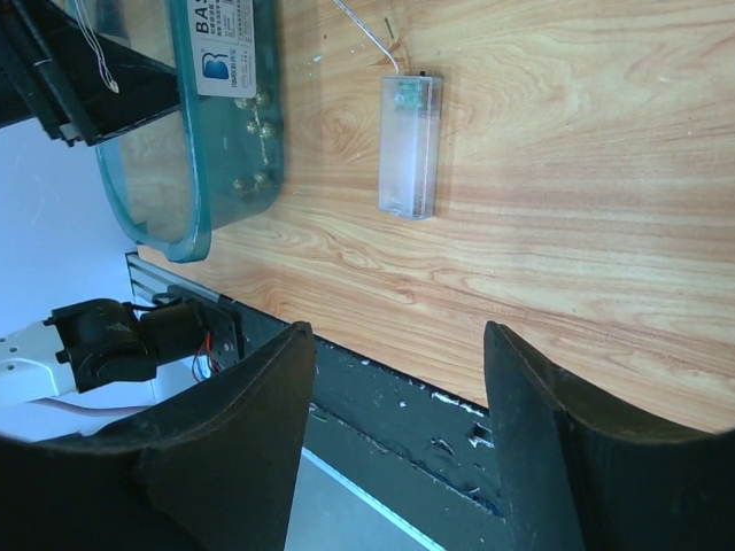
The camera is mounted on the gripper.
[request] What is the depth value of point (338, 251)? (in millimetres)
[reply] It's about 368 mm away.
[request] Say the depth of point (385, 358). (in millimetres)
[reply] Maybe 352 mm.
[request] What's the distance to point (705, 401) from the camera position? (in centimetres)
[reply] Looks like 19.1 cm.
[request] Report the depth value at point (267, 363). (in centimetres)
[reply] 10.8 cm or so.
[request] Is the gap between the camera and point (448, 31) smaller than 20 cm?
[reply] No.
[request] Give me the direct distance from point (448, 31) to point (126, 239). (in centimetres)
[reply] Approximately 72.5 cm.
